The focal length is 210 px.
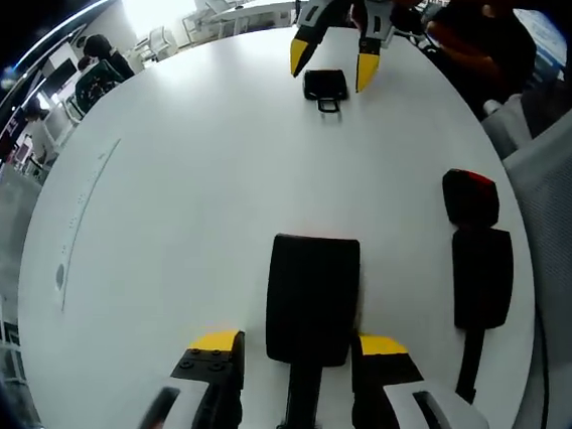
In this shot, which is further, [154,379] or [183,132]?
[183,132]

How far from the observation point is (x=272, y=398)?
104 mm

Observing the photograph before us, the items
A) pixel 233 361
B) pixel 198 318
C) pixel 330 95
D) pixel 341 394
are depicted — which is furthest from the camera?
pixel 330 95

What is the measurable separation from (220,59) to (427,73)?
38.4cm

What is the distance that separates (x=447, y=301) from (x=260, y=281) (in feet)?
0.462

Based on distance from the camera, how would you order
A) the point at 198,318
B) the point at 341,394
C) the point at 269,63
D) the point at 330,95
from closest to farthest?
the point at 341,394 → the point at 198,318 → the point at 330,95 → the point at 269,63

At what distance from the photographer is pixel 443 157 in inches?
6.60

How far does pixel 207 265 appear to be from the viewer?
151mm

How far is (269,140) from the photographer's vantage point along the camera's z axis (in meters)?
0.196

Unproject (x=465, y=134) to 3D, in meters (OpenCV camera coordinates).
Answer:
(0.219, -0.106, 0.180)

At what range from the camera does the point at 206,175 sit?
7.40 inches

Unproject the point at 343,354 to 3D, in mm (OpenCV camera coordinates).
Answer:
(32, 79, 99)

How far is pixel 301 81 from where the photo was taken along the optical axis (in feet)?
0.794

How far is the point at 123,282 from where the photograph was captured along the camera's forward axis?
15.3 centimetres

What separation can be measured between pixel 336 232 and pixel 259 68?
0.931 feet

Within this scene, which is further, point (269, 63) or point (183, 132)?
point (269, 63)

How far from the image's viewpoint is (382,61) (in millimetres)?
263

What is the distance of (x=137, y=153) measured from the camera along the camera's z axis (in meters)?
0.228

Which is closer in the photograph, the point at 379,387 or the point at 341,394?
the point at 379,387

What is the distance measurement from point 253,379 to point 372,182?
0.174m

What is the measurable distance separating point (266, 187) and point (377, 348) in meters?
0.139

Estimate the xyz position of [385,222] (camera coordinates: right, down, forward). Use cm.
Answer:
(7.4, 0.5, 14.8)

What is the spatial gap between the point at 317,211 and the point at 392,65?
0.305 meters
